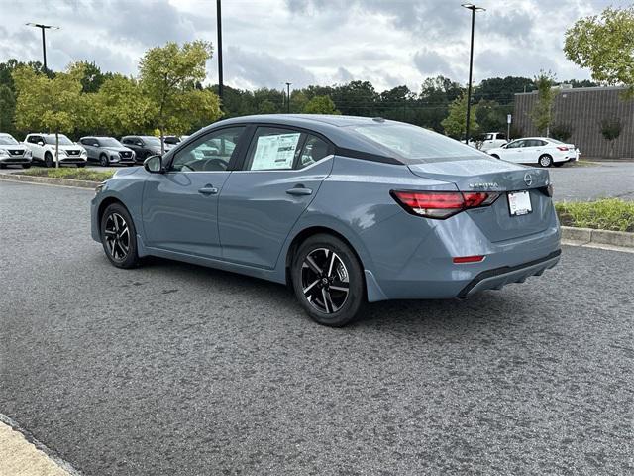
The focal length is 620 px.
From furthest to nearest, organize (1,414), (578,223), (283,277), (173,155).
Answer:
(578,223), (173,155), (283,277), (1,414)

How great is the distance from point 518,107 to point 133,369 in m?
56.1

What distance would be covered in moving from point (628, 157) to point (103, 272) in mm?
48712

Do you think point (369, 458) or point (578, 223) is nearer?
point (369, 458)

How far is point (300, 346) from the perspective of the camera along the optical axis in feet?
13.8

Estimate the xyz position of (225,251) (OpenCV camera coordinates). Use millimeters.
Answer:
(-771, 112, 5234)

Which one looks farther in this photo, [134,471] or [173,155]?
[173,155]

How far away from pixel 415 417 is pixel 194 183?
314 centimetres

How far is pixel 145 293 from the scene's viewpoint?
220 inches

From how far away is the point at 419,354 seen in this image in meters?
4.03

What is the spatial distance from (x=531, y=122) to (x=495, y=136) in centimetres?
1312

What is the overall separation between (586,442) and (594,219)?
6219 mm

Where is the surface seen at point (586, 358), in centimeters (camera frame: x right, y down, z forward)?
(171, 76, 394)

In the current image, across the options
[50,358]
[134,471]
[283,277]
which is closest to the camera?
[134,471]

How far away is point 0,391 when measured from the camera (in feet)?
11.6

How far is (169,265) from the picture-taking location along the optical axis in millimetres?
6684

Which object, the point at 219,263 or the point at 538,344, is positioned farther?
the point at 219,263

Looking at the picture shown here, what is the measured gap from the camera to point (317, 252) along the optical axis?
15.0 feet

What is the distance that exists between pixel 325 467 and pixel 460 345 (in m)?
1.78

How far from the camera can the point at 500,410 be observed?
10.6ft

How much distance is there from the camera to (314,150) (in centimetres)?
470

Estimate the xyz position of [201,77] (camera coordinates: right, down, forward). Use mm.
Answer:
(-3821, -5297, 20609)

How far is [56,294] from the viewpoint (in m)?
5.57
